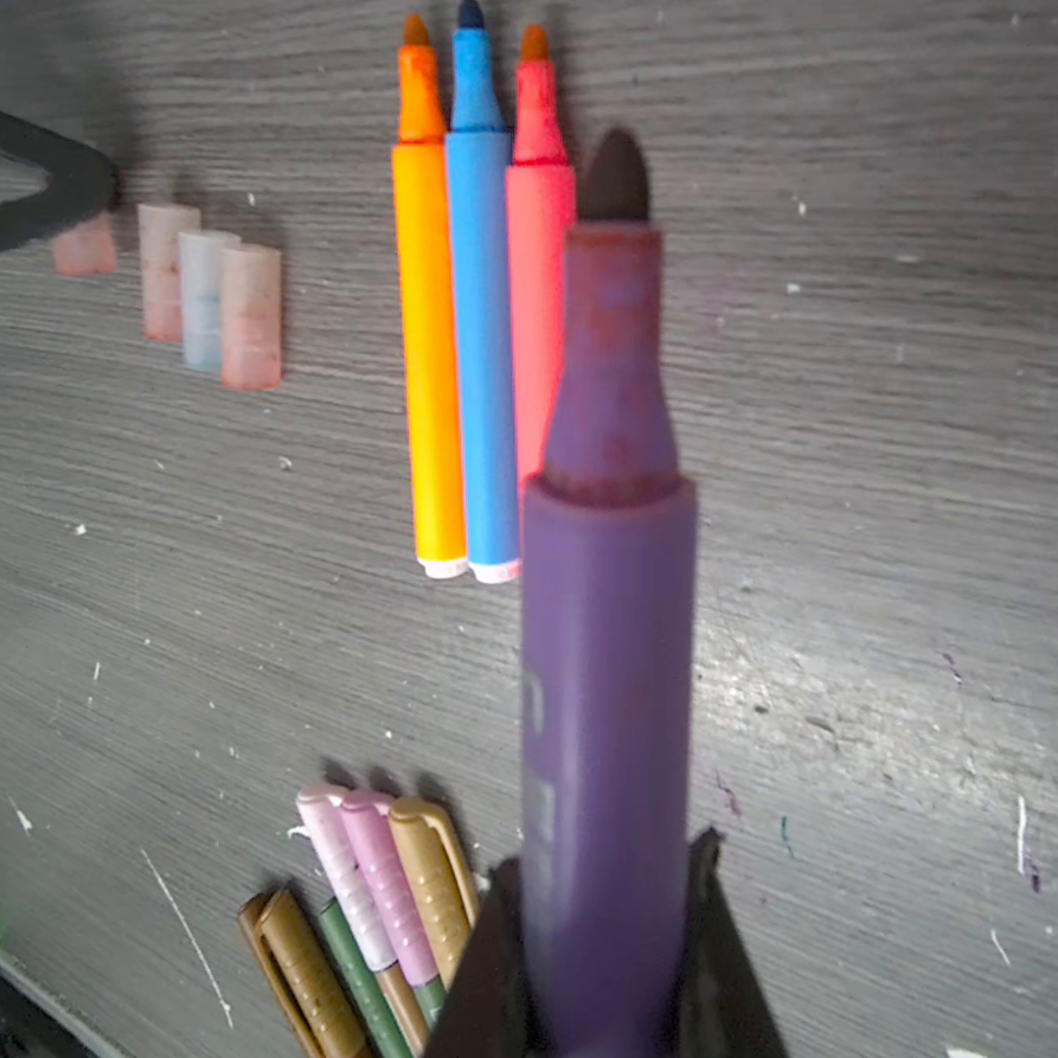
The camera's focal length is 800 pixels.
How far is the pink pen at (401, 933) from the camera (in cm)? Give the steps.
Actual span ≈ 7.0 cm
Edge pixels: (362, 791), (423, 1013)
Apparent span = sqrt((423 - 362)^2 + (1013 - 791)^2) = 230 px
Depth = focal length * actual span / apparent span = 800 * 7.0 / 230 = 24.3 cm
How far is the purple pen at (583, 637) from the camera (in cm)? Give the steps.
Actual span ≈ 1.5 cm
Edge pixels: (523, 637), (693, 639)
Apparent span = sqrt((693 - 523)^2 + (639 - 637)^2) = 170 px
Depth = focal length * actual span / apparent span = 800 * 1.5 / 170 = 7.1 cm
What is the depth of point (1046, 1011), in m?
0.167
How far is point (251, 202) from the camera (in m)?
0.222
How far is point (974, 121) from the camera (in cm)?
13.8
